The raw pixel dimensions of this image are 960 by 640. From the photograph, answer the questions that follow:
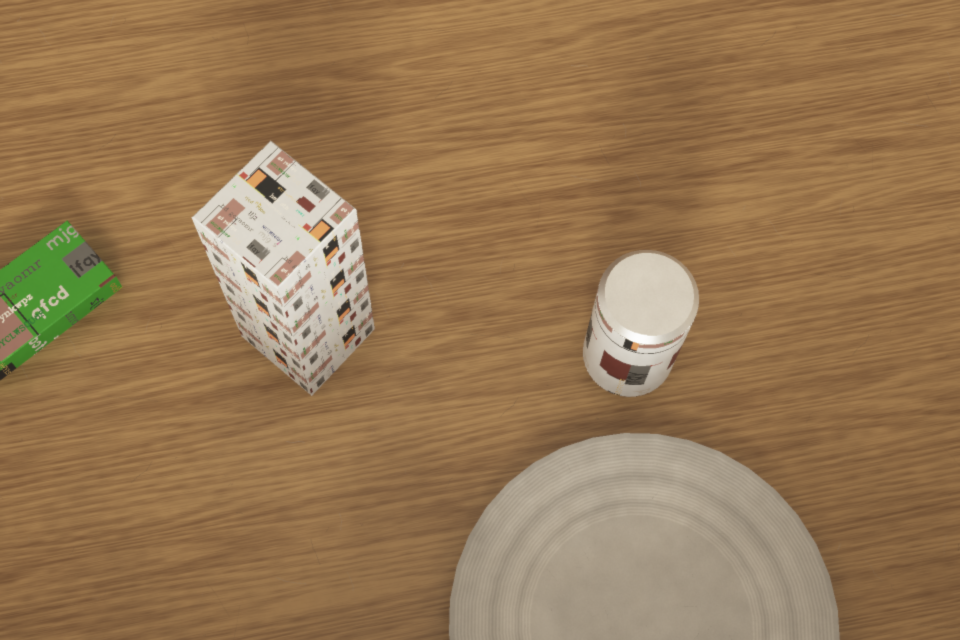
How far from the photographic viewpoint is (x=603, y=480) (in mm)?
973

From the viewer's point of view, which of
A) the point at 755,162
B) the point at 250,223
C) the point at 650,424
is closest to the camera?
the point at 250,223

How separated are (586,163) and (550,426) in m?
0.21

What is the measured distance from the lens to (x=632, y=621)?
3.107ft

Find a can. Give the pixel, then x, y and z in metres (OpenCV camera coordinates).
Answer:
(639,322), at (0.103, 0.002, 0.897)

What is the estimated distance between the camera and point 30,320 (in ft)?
3.27

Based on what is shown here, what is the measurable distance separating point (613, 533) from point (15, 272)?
468 mm

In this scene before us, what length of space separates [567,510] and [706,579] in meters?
0.11

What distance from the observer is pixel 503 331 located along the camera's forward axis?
1023 mm

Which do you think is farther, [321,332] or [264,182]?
[321,332]

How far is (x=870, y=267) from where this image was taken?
1046 mm

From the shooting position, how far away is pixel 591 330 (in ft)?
3.13

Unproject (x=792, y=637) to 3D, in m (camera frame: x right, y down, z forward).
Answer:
(0.210, 0.214, 0.938)

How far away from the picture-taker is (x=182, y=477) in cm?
98.1

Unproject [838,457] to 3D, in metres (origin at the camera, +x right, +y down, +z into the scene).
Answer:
(0.256, 0.098, 0.994)

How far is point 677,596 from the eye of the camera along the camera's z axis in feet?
3.13

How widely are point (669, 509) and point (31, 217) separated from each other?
0.52m
